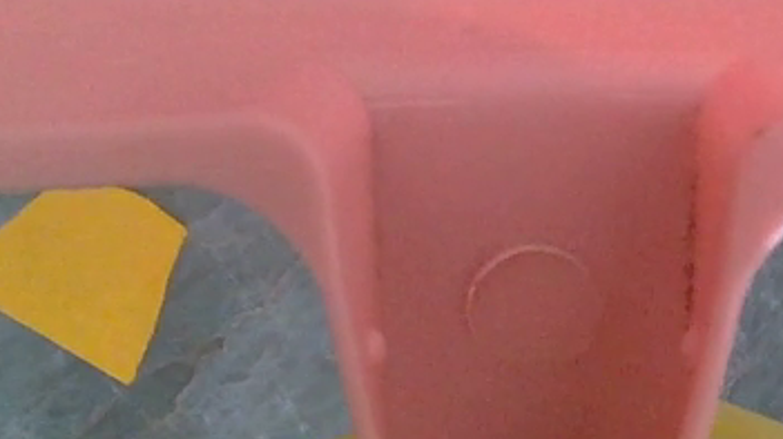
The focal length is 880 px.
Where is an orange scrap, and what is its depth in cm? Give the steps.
Pixel: (74, 270)
Endpoints: (12, 219), (162, 307)
Size in the image = sqrt((162 - 12)^2 + (307 - 219)^2) = 174 px
Actual size: about 5.7 cm
Depth = focal length * actual size / size in the image = 880 * 5.7 / 174 = 28.8 cm
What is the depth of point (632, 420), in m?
0.066
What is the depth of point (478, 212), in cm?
6.1
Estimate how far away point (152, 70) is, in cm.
6.1
